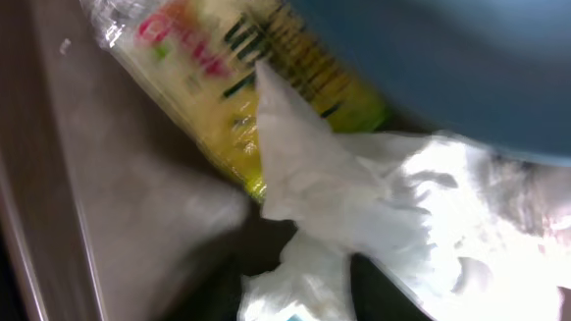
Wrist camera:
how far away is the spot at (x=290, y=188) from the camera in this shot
Roughly 9.8 cm from the viewpoint.
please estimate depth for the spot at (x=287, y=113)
Its depth is about 9.5 cm.
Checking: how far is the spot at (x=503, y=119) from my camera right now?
Close to 7.8 cm.
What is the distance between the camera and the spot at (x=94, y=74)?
The depth is 10.7 cm.
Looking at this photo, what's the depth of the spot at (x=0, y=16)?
It's roughly 10.0 cm from the lens.
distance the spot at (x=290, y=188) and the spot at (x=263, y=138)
Around 1.8 cm, point to point.
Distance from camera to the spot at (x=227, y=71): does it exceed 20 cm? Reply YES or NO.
NO
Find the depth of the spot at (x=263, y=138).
It's about 9.8 cm away.
